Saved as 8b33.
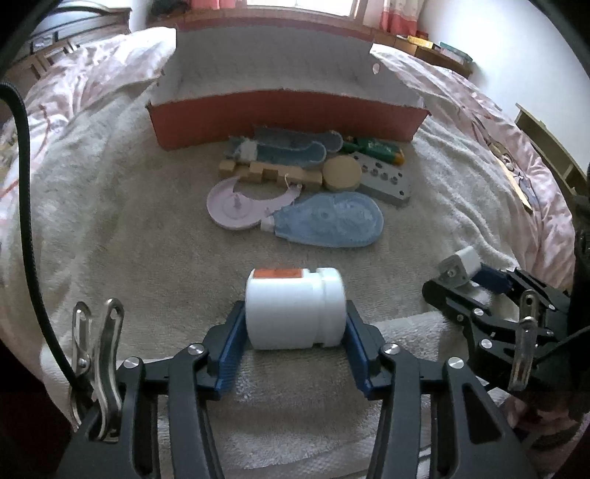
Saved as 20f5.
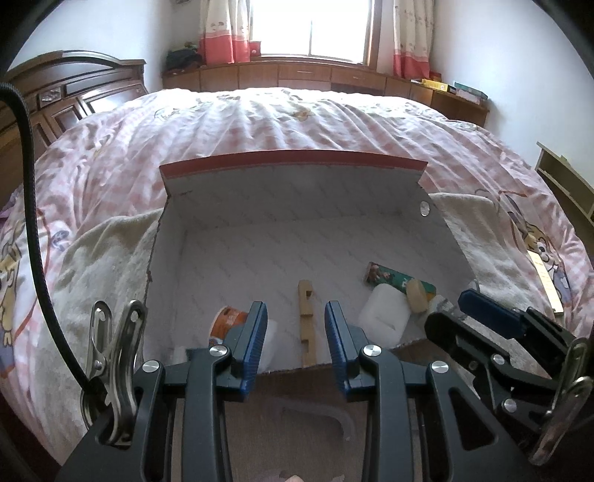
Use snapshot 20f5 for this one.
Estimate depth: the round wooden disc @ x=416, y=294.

17.6cm.

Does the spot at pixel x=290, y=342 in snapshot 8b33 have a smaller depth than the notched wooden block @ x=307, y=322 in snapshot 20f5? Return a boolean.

True

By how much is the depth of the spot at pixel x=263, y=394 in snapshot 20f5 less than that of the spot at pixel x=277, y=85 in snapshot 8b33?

8.0cm.

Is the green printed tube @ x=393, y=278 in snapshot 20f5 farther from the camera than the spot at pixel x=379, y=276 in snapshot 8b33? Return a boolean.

True

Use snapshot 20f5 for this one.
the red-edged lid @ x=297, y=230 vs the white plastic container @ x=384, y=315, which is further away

The red-edged lid.

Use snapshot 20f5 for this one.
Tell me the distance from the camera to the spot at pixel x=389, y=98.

115.7cm.

